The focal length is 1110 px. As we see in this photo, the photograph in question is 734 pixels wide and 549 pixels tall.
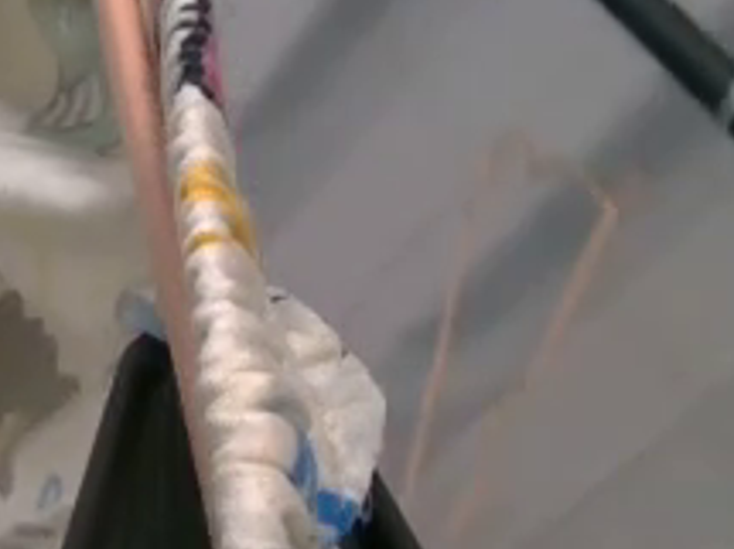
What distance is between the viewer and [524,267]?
143.7cm

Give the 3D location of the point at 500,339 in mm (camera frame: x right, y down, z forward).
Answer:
(158, 85, 1465)

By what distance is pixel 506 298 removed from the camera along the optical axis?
1451 mm

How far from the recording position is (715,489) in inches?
51.80

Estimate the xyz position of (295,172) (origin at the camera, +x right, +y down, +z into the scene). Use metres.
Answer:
(-0.112, -0.147, 1.636)

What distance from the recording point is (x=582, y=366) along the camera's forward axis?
1.409m

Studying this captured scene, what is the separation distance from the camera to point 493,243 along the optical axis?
4.777 feet

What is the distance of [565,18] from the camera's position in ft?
4.515

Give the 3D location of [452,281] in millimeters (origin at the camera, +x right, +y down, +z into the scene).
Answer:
(100, 11, 1490)

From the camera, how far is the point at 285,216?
5.433 ft

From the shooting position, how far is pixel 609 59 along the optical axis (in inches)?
53.06

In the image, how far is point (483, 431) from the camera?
4.902 ft
